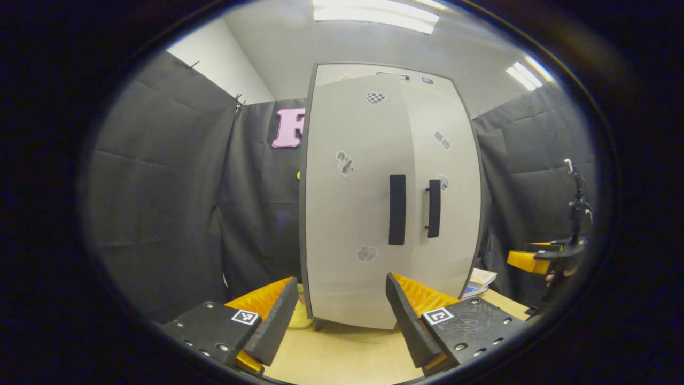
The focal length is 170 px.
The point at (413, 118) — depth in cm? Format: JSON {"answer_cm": 40.4}
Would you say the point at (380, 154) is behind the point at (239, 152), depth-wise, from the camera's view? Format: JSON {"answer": false}
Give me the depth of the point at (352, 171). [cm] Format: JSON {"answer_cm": 42.2}
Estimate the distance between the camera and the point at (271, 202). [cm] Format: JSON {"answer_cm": 100.2}
